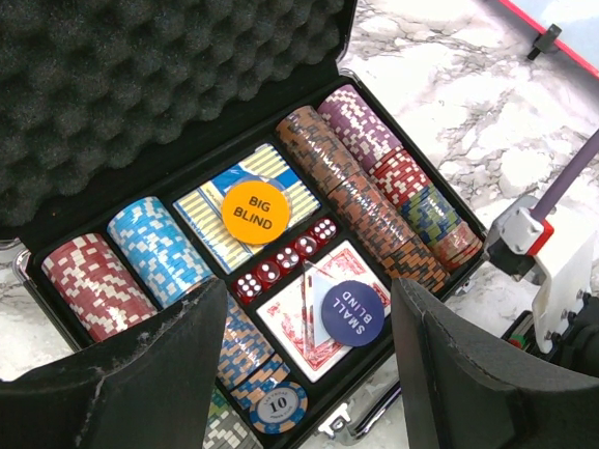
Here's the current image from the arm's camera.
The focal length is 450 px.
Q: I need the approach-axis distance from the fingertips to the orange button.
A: 13.8 centimeters.
